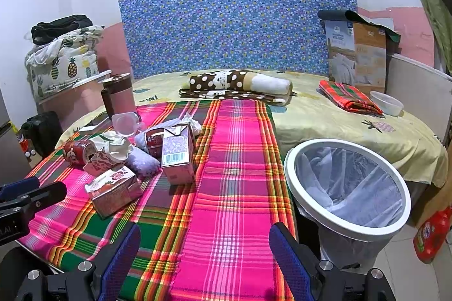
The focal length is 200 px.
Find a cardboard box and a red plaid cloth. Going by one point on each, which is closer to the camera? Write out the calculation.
Cardboard box: pixel (178, 138), depth ≈ 27.0 cm
Red plaid cloth: pixel (346, 96), depth ≈ 69.6 cm
Compare the depths: 27.0 < 69.6
Answer: cardboard box
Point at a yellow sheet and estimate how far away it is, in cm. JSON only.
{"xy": [316, 114], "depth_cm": 64.6}
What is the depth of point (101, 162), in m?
0.280
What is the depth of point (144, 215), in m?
0.246
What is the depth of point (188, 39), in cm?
127.8
